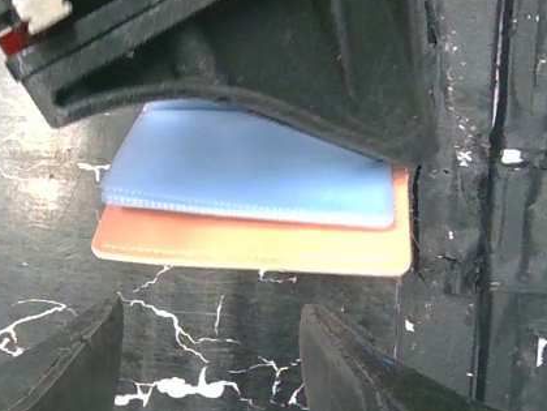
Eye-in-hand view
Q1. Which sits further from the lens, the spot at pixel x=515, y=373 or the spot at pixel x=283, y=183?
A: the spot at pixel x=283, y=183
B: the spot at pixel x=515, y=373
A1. B

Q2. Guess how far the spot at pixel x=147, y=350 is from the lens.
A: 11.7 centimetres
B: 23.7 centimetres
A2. B

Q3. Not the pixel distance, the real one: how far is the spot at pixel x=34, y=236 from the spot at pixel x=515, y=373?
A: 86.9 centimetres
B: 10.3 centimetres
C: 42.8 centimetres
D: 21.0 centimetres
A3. D

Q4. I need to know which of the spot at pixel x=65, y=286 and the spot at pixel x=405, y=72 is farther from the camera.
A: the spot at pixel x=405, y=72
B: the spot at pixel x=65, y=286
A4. B

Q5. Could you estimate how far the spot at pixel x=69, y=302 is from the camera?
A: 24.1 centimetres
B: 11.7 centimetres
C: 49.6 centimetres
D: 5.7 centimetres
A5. A

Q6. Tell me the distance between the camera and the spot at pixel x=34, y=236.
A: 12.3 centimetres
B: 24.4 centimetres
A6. B

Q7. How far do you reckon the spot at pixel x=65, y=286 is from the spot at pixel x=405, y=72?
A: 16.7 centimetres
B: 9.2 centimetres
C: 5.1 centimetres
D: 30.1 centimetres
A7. A

